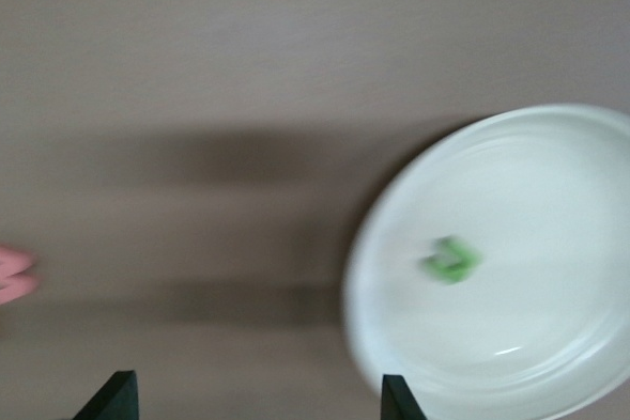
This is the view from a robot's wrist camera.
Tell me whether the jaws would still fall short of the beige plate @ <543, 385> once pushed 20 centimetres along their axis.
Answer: no
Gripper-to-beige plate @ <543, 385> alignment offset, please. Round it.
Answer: right: 18 centimetres, down: 5 centimetres
